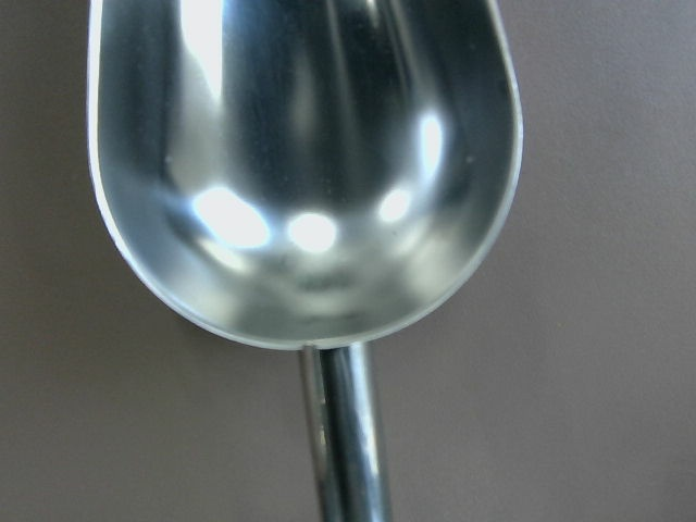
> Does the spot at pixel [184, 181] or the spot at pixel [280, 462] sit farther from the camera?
The spot at pixel [280, 462] is farther.
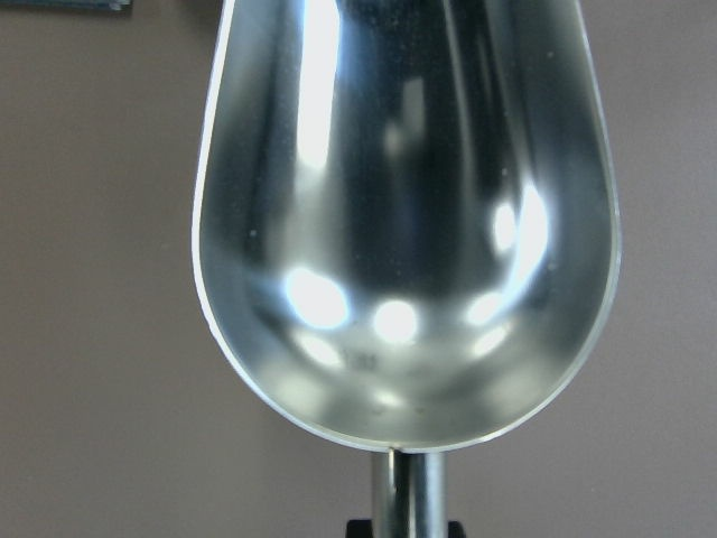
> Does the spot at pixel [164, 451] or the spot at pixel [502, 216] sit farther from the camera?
The spot at pixel [164, 451] is farther.
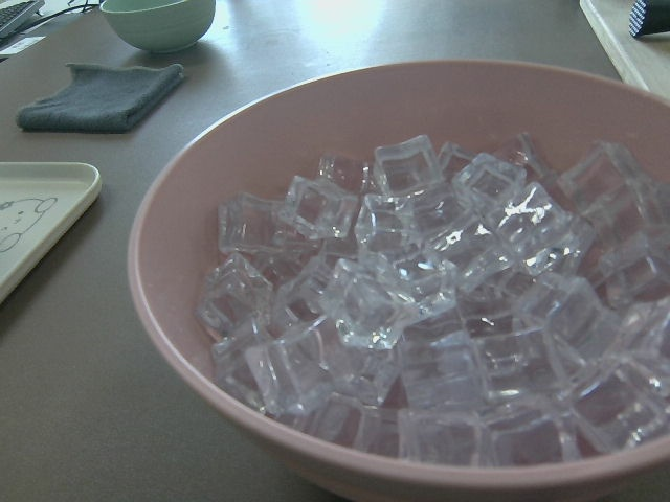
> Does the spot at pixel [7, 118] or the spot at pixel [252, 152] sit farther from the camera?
The spot at pixel [7, 118] is farther.
